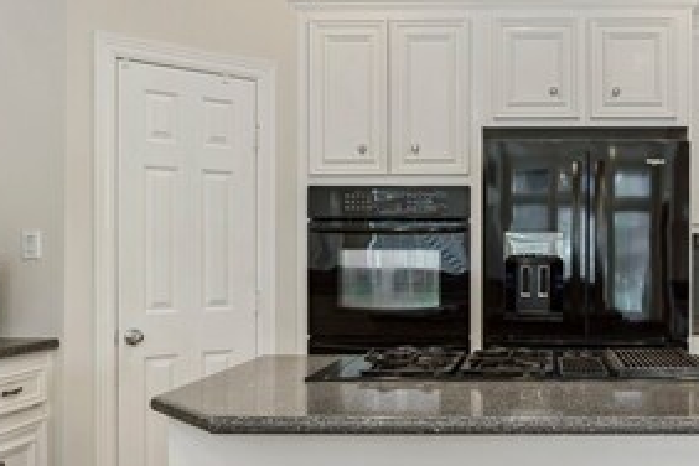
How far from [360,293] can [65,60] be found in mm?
1518

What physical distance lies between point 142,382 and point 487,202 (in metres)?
1.64

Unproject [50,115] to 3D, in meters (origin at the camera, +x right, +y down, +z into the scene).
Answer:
(-1.11, -0.45, 3.30)

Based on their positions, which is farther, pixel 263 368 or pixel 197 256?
pixel 197 256

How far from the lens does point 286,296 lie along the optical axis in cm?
376

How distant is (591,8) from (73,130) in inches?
89.2

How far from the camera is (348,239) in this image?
373 cm

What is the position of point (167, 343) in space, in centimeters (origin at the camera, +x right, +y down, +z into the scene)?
(-73, 46, 347)

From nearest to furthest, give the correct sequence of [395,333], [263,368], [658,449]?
[658,449] < [263,368] < [395,333]

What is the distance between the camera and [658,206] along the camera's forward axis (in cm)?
338

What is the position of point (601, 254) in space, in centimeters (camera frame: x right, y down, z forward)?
(113, 9, 342)

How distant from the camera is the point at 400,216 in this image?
370 centimetres

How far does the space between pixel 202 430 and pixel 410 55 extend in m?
2.32

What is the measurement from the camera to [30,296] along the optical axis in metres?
3.31

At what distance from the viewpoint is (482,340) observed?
363 centimetres

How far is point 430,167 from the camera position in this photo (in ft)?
12.1

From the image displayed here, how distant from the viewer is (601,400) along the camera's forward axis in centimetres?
177

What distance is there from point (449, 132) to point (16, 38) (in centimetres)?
178

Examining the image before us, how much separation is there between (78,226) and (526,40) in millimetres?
2071

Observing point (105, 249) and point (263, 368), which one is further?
point (105, 249)

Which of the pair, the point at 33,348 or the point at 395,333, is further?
the point at 395,333

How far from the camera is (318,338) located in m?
3.74

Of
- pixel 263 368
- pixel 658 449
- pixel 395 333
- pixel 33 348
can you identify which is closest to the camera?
pixel 658 449
